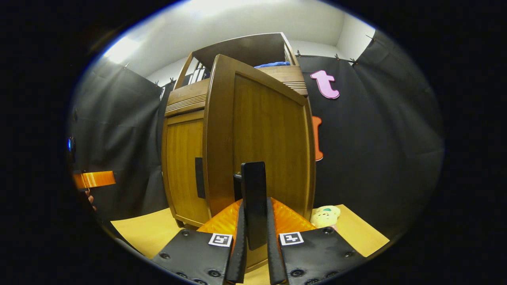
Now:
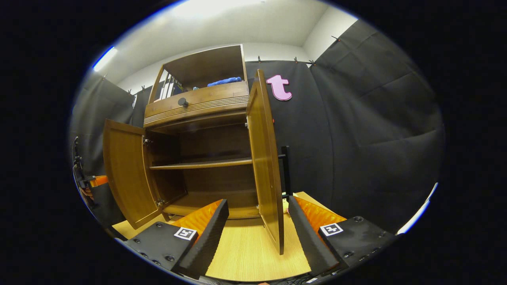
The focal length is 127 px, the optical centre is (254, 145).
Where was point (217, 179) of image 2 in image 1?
hidden
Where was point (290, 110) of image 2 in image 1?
[338, 110]
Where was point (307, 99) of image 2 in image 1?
[355, 99]
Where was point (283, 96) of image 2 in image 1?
[330, 93]
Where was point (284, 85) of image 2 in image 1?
[330, 82]
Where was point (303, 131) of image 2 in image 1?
[353, 135]
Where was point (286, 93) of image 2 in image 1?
[334, 90]
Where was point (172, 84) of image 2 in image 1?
[202, 70]
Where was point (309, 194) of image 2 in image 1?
[350, 208]
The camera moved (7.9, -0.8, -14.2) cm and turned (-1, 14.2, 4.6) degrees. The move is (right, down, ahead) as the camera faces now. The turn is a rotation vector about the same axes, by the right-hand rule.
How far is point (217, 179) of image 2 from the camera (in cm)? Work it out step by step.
In image 1: hidden, so can't triangulate
Depth ≈ 81.7 cm
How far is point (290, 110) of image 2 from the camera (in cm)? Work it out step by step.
In image 1: (338, 110)
Lens distortion: too large to triangulate
Depth ≈ 92.8 cm
